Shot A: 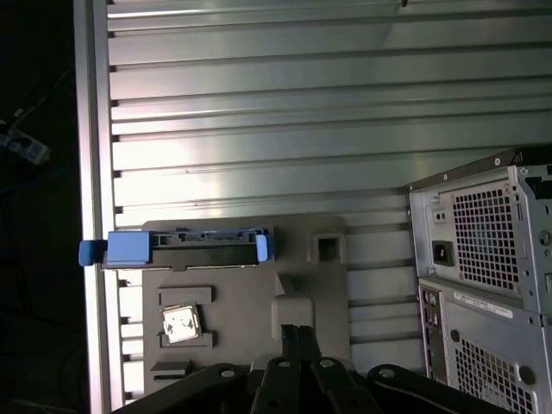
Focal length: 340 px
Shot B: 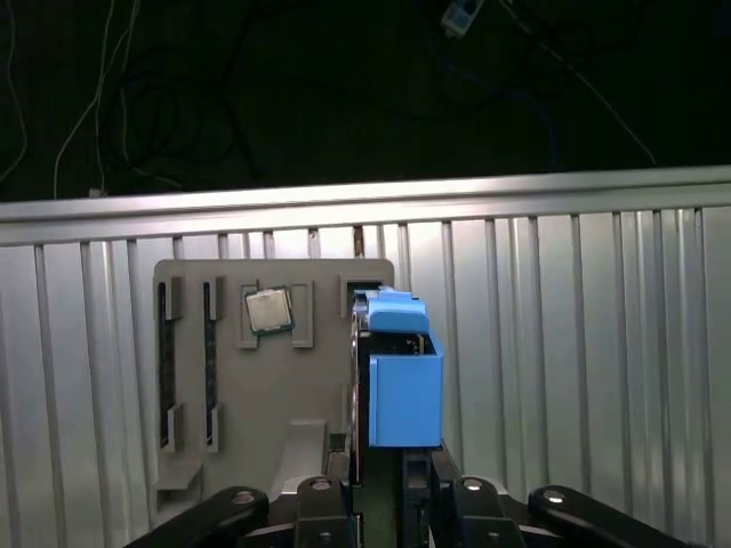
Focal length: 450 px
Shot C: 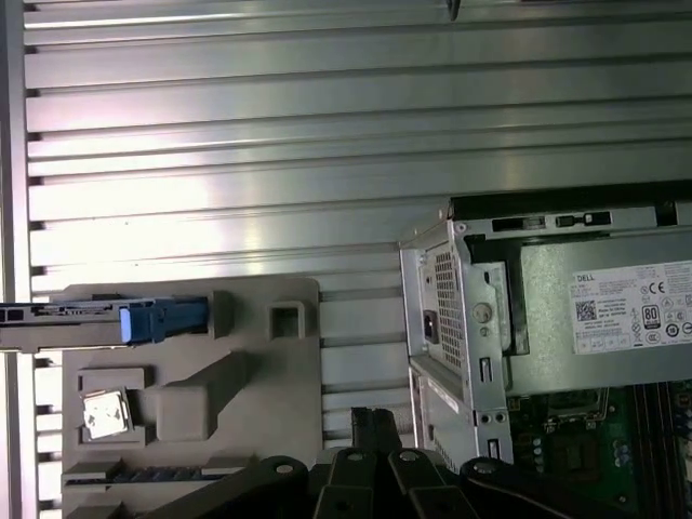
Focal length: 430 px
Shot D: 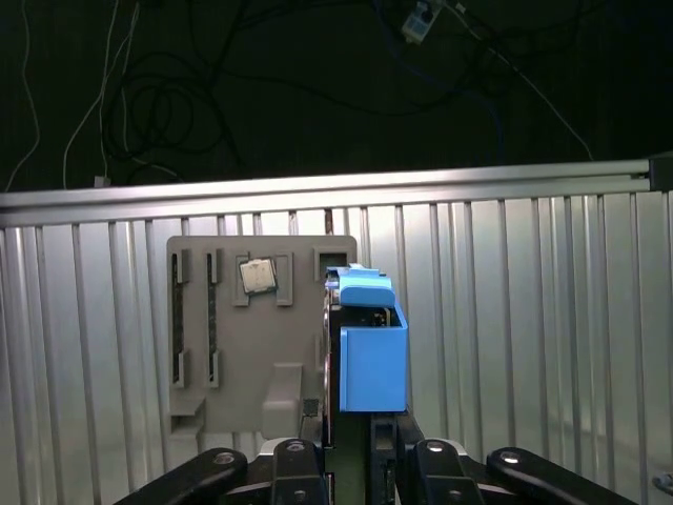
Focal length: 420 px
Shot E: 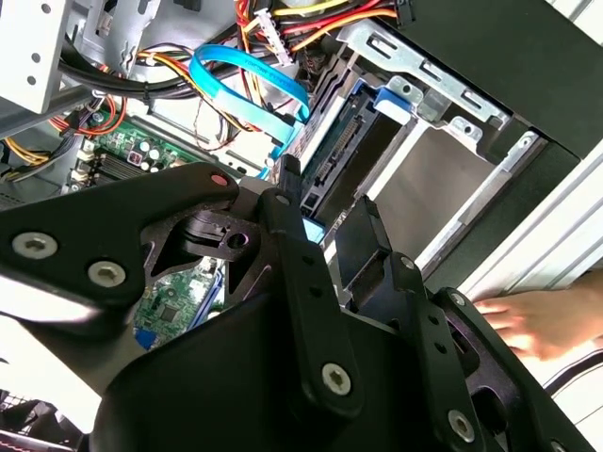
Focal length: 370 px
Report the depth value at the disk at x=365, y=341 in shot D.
0.122 meters

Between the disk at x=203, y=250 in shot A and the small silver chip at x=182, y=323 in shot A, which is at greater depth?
the small silver chip

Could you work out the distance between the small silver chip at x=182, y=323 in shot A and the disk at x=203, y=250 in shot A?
0.164 meters

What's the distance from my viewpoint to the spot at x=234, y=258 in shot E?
0.111 meters

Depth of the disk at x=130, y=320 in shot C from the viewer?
0.205 meters

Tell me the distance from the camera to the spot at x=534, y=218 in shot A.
0.204 meters

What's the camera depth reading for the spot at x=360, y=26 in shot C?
0.388 meters

